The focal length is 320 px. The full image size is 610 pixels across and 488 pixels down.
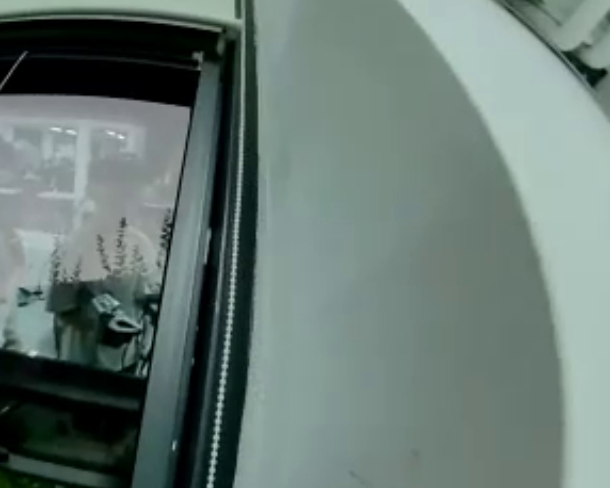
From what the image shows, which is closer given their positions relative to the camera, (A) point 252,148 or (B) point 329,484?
(B) point 329,484

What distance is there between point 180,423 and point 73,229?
409mm

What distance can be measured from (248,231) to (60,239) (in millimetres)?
365

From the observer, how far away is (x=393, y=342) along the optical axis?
0.367 feet

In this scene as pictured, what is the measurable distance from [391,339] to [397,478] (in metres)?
0.04

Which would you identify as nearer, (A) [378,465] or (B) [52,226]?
(A) [378,465]

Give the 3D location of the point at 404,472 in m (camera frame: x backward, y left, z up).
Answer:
(-0.084, -0.034, -0.061)

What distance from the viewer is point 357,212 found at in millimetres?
160

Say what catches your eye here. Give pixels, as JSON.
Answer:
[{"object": "chain", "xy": [231, 324]}]

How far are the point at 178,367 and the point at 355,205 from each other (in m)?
0.21

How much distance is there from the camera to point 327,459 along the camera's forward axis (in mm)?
121

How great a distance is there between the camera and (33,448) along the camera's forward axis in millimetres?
358

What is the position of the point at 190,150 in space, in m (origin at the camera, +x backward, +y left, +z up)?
(-0.409, 0.135, 0.125)

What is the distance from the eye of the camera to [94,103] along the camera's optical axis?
51.3 cm

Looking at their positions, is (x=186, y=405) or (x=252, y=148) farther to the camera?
(x=252, y=148)

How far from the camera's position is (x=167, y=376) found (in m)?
0.26

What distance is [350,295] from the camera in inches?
5.80

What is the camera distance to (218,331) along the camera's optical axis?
263 millimetres
